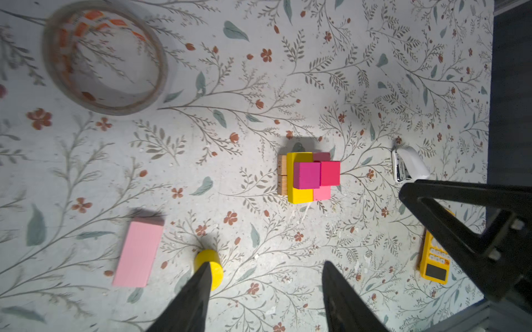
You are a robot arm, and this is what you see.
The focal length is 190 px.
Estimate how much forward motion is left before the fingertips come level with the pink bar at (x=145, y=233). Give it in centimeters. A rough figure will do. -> The pink bar at (x=145, y=233) is 8 centimeters ahead.
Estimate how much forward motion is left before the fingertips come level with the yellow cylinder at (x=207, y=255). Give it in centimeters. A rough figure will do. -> The yellow cylinder at (x=207, y=255) is 9 centimeters ahead.
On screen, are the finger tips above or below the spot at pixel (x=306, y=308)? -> In the photo, the finger tips are above the spot at pixel (x=306, y=308).
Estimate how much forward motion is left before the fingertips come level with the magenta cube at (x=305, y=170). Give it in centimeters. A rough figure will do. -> The magenta cube at (x=305, y=170) is 13 centimeters ahead.
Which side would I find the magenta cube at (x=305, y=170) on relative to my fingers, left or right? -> I'm going with right.
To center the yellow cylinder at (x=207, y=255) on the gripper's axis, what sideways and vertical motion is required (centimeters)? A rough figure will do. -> Shift 6 centimeters left and 9 centimeters down.
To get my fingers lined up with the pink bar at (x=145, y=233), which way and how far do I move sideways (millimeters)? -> 120 millimeters left, approximately.
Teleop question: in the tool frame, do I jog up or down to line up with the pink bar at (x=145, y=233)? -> Go down.
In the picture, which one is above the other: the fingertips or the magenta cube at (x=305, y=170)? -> The magenta cube at (x=305, y=170) appears above the fingertips in the picture.
